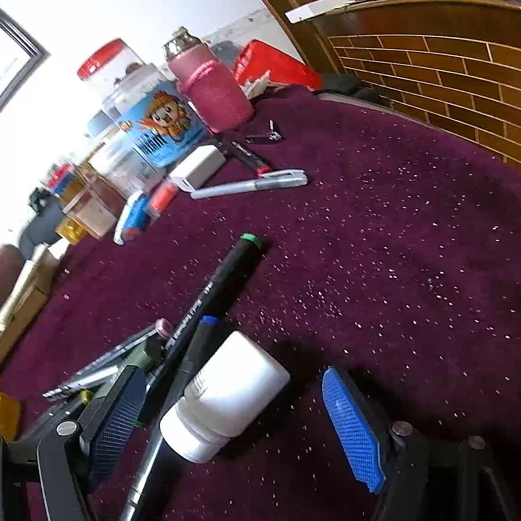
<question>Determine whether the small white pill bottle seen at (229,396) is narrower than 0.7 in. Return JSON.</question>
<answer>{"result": false}</answer>
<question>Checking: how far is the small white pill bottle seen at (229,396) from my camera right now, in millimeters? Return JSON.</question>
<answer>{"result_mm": 111}</answer>
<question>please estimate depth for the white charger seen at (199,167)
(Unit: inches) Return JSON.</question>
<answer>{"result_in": 11.7}</answer>
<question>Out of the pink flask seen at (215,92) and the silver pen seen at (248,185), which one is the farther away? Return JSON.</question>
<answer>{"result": "pink flask"}</answer>
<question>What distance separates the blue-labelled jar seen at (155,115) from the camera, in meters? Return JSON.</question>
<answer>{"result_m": 0.307}</answer>
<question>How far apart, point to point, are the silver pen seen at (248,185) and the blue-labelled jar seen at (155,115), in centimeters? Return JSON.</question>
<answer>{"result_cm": 18.8}</answer>
